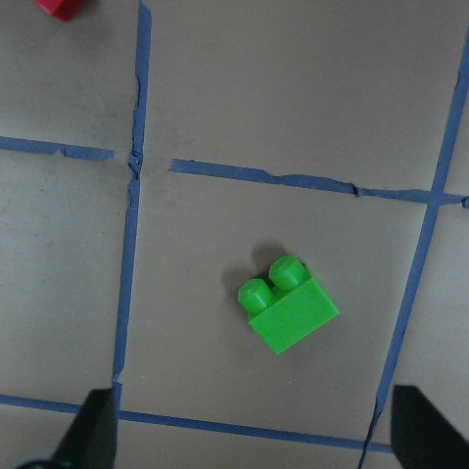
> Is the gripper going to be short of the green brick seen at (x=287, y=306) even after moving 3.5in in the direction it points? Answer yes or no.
yes
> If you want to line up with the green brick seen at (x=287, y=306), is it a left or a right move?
right
